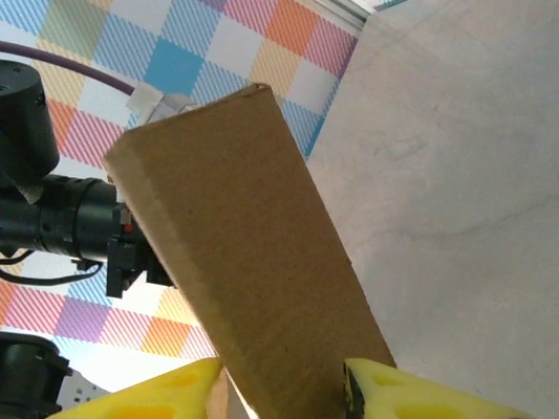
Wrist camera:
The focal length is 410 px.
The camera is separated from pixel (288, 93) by 84 centimetres.
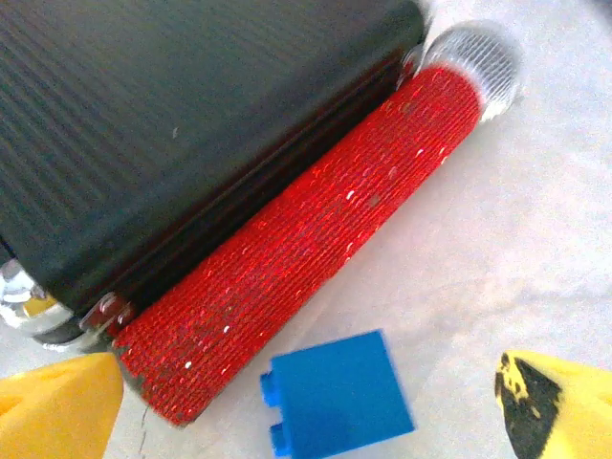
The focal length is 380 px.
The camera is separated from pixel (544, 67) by 24 centimetres.
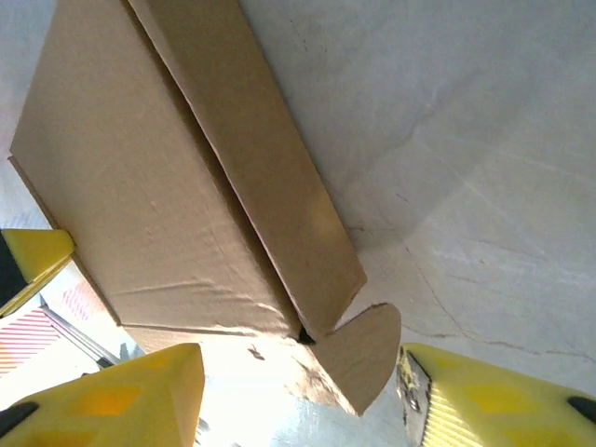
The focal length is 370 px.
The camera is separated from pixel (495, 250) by 12 centimetres.
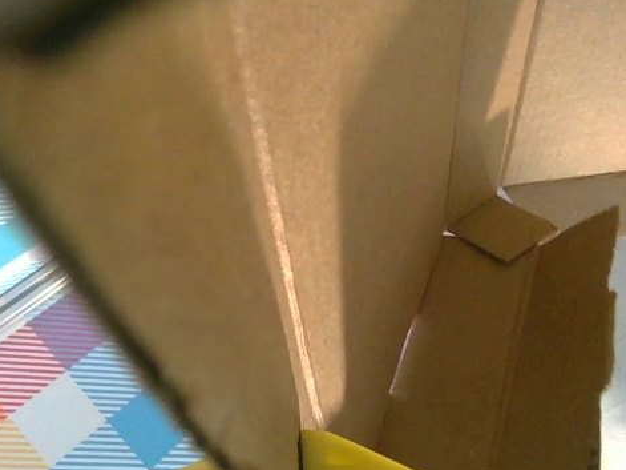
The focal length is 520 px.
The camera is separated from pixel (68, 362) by 68 centimetres.
